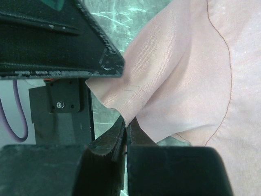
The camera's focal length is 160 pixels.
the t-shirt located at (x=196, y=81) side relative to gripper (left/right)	right
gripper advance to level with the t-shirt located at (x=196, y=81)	58 mm
